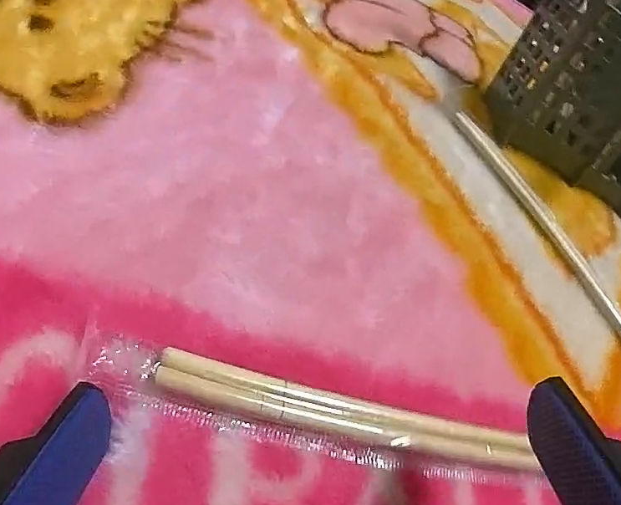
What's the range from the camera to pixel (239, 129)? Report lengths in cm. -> approximately 19.0 centimeters
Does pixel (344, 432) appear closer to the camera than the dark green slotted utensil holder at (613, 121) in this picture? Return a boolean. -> true
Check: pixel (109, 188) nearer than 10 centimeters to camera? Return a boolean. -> false
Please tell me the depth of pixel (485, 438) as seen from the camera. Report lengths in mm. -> approximately 143 millimeters
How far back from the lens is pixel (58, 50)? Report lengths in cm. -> approximately 17.8 centimeters
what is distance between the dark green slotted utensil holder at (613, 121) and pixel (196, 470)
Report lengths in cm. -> approximately 28.5 centimeters
